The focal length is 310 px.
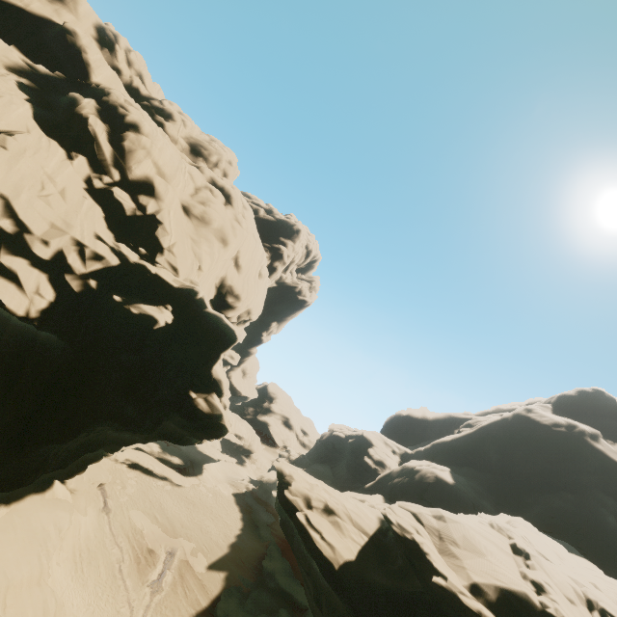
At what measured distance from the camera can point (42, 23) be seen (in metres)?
27.1

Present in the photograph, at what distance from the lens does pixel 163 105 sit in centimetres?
3522

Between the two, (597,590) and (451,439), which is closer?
(597,590)

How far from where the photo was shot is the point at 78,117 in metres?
20.4

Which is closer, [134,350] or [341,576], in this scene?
[134,350]

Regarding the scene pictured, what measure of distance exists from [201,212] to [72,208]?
9.72 metres

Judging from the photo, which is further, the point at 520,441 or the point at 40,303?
the point at 520,441

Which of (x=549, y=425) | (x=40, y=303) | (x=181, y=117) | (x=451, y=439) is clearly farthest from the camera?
(x=451, y=439)

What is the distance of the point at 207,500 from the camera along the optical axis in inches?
1688

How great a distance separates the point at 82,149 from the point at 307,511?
27.2 meters

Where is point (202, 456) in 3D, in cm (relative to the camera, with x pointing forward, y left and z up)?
(4838, 1655, -2320)

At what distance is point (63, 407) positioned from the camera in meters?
14.0

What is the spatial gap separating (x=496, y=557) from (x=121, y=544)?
108ft

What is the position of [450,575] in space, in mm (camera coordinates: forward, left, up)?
(15492, -7141, -13386)

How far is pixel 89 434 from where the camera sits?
16.6 metres

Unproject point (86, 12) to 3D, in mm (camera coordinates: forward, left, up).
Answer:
(31391, 22611, 30164)

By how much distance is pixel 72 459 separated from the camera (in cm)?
1803

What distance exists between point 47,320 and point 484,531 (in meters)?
26.6

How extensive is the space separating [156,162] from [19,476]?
20.7 m

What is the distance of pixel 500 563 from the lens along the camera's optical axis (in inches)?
667

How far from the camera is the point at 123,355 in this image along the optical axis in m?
14.7

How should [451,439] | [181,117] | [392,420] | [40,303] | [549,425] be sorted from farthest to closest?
1. [392,420]
2. [451,439]
3. [549,425]
4. [181,117]
5. [40,303]

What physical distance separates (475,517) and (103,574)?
110ft
